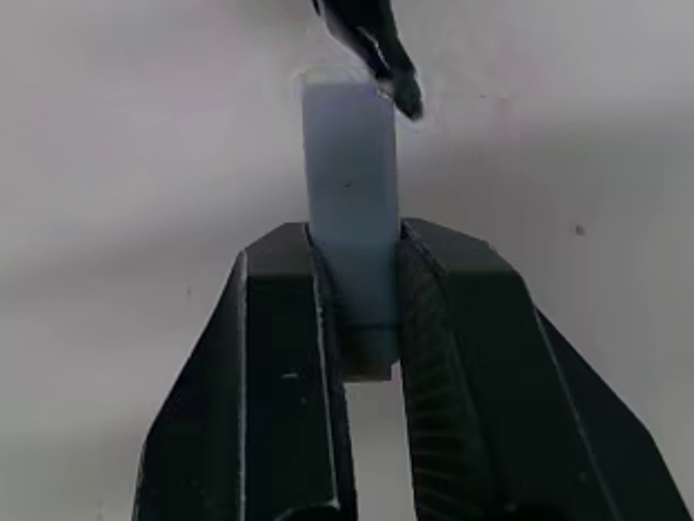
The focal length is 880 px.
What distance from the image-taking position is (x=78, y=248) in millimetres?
172

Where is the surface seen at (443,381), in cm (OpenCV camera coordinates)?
(0.8, 1.0, 7.4)

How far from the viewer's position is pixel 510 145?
0.212 m

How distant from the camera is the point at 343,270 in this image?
0.303 feet

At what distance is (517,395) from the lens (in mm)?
69

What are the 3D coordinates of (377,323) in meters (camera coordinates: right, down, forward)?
(0.003, 0.006, 0.092)

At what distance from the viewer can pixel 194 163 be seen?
187 millimetres

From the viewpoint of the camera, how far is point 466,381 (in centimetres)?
7.0

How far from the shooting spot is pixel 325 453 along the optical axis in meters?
0.064

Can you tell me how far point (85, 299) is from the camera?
0.167 meters

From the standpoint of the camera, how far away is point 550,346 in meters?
0.073

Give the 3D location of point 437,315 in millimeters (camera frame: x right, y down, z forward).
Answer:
(7, 5, 77)
